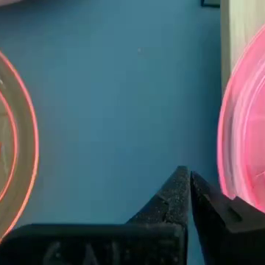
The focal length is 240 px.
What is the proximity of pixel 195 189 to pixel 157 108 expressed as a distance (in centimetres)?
8.2

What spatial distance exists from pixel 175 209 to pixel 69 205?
10.2 cm

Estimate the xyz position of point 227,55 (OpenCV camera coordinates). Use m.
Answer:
(0.053, -0.043, 0.128)

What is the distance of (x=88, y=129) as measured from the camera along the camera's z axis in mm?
156

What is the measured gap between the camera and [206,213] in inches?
2.90

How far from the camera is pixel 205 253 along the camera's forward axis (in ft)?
0.253

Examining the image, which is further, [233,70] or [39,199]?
[39,199]

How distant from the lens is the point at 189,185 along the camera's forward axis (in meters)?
0.085

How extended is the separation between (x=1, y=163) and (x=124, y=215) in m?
0.079

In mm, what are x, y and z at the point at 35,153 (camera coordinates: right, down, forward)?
(-57, 13, 150)

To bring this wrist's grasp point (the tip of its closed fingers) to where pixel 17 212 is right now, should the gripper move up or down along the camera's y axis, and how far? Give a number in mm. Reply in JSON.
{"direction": "down", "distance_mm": 27}

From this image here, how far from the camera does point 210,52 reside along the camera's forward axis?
0.530 feet

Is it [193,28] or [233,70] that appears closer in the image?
[233,70]

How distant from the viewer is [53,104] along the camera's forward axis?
0.515 ft

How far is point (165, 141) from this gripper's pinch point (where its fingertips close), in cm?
5.1

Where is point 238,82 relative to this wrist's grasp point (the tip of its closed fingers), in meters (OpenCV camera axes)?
(0.031, -0.046, 0.013)

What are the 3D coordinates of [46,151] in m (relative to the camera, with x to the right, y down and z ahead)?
(-0.052, 0.012, 0.154)

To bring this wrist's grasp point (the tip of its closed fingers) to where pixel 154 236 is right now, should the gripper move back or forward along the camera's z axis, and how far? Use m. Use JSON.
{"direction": "back", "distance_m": 0.071}

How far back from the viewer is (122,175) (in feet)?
0.503

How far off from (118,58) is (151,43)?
0.081ft

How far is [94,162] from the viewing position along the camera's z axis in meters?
0.154

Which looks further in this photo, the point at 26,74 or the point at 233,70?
the point at 26,74

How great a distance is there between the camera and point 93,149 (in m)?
0.155

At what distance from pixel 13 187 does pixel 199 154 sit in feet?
0.377

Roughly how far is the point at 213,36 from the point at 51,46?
108 mm
